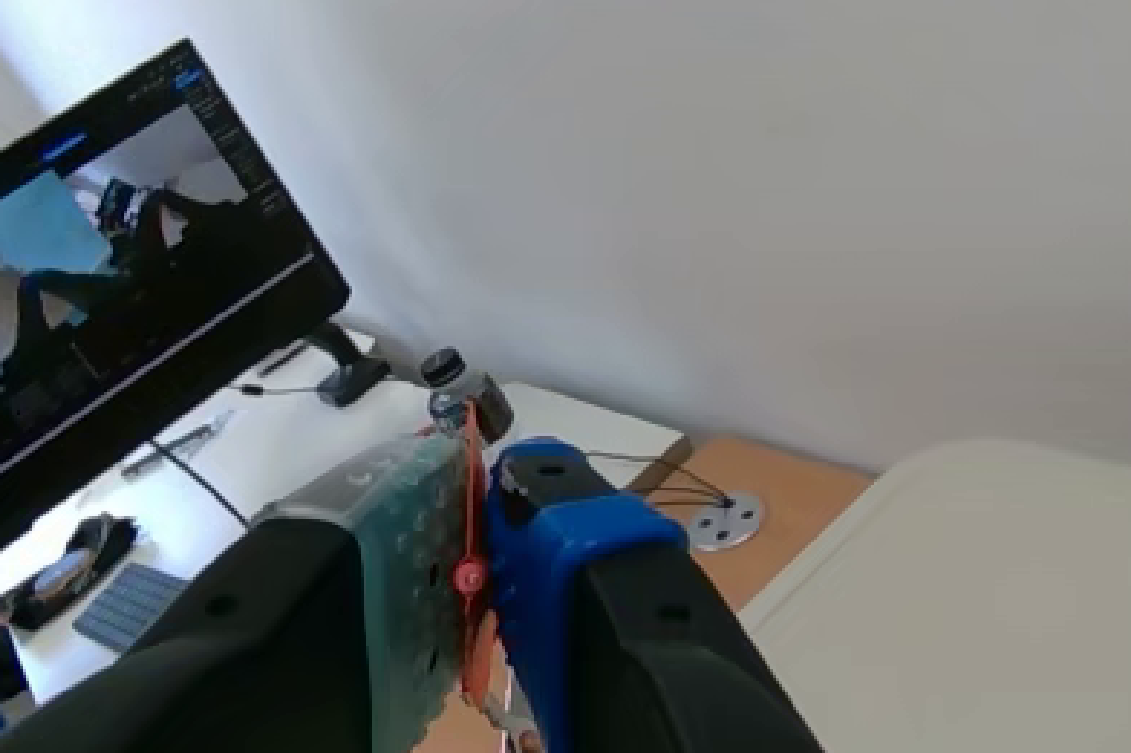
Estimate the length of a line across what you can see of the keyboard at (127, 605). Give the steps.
Actual size ≈ 11.4 cm
Edges: (94, 640), (161, 572)
Size in pixels = √((161 - 94)² + (640 - 572)²) = 95 px
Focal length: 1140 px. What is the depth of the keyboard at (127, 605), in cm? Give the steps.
Distance from the camera = focal length × actual size / size in pixels = 1140 × 11.4 / 95 = 136.8 cm
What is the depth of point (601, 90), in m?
0.951
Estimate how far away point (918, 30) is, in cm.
66.6
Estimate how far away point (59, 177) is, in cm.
127.7
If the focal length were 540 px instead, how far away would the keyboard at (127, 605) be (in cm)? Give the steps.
Distance from the camera = focal length × actual size / size in pixels = 540 × 11.4 / 95 = 64.8 cm
